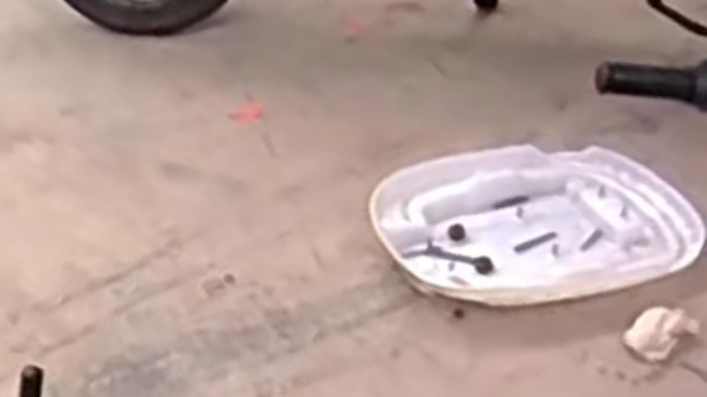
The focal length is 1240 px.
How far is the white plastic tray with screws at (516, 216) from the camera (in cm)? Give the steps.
Edge pixels: (380, 244), (691, 203)
Actual size ≈ 36.1 cm
Apparent size = √((691 - 380)² + (244 - 203)²) = 314 px
Depth = focal length · actual size / apparent size = 1240 · 36.1 / 314 = 142.6 cm
